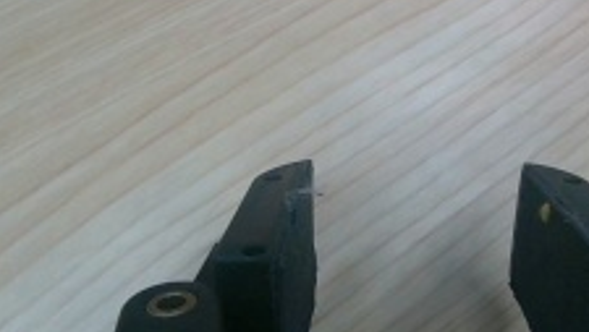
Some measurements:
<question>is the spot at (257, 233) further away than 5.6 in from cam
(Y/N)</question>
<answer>N</answer>
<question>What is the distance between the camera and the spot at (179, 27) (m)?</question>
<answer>0.159 m</answer>
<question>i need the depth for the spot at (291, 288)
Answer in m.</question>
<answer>0.079 m</answer>
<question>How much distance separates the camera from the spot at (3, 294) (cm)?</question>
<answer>12.4 cm</answer>
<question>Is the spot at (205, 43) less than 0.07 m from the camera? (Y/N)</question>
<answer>N</answer>
